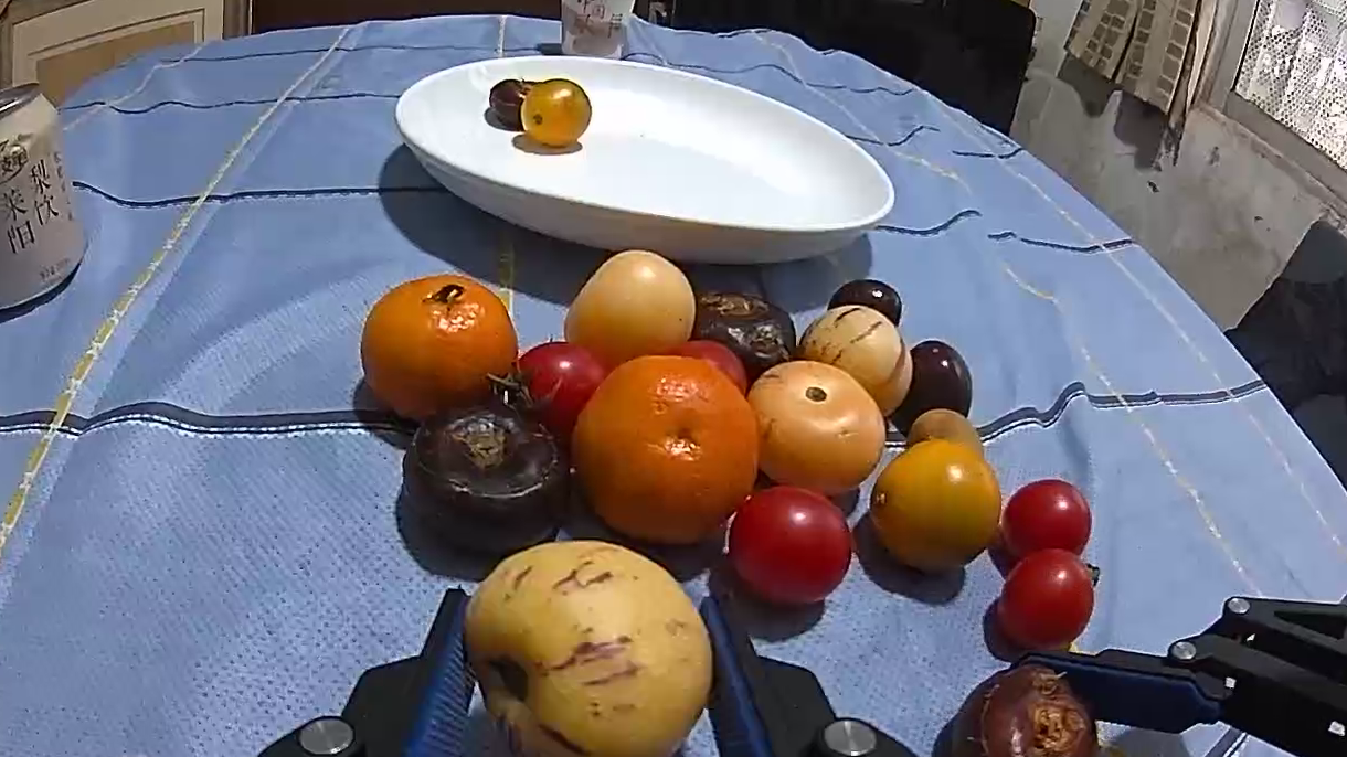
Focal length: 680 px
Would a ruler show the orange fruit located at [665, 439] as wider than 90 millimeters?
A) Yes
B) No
B
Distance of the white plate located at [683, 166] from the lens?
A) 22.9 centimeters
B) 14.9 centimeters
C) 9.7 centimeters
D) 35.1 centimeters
D
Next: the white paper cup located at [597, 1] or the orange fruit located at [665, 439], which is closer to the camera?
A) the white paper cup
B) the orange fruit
B
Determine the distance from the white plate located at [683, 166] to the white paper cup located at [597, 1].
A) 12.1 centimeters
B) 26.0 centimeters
B
